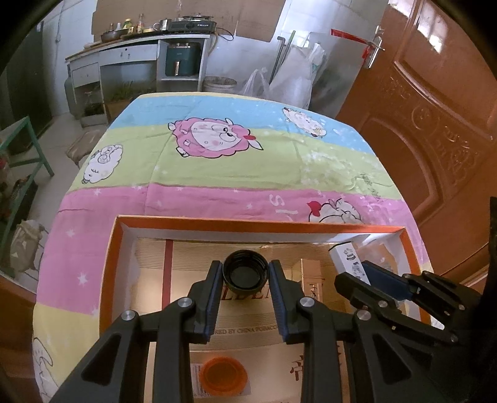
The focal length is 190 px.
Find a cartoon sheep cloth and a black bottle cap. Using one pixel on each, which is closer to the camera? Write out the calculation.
Cartoon sheep cloth: pixel (217, 174), depth: about 20.1 cm
Black bottle cap: pixel (245, 273), depth: about 12.5 cm
Compare the depths: 12.5 < 20.1
Answer: black bottle cap
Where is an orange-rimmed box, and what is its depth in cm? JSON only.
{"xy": [261, 224], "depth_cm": 13.9}
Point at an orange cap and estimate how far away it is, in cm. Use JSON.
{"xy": [223, 376], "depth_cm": 9.1}
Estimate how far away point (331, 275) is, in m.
0.157
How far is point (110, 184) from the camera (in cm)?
16.4
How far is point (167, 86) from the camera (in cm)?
111.8
